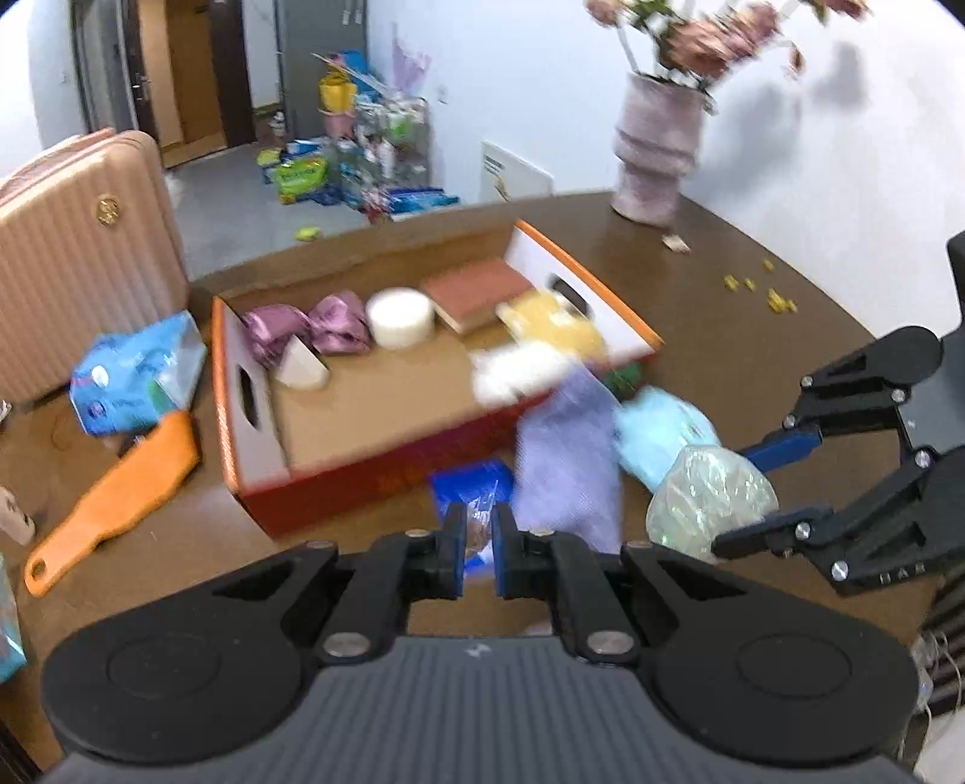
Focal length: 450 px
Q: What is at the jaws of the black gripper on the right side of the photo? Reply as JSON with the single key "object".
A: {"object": "crumpled translucent plastic"}
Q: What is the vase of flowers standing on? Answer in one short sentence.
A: The vase is standing on the brown table.
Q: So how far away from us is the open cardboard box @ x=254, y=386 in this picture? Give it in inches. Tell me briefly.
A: I'd estimate 13.3 inches.
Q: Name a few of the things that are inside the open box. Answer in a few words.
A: shiny bow, white round object, reddish-brown block, yellow object
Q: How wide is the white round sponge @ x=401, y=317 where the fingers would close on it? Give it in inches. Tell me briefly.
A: 2.4 inches wide.
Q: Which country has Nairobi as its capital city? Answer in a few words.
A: Kenya
